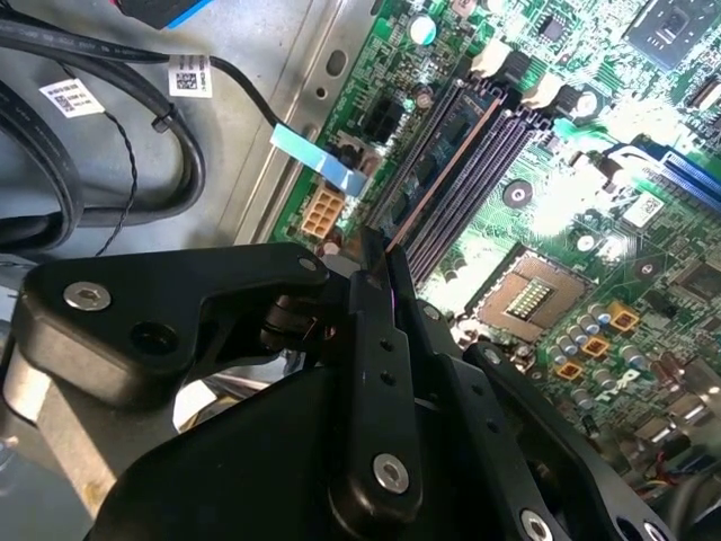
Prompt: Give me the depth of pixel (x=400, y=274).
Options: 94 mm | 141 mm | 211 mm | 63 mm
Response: 141 mm

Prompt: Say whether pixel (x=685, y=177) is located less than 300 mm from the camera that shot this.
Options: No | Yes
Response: Yes

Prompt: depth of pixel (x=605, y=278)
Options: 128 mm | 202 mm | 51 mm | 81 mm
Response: 202 mm

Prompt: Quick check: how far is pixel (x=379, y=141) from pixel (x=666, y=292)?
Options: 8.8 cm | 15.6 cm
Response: 15.6 cm

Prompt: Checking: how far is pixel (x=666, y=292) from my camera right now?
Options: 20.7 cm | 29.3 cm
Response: 20.7 cm

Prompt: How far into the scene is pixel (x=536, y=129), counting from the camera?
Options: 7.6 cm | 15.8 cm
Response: 15.8 cm

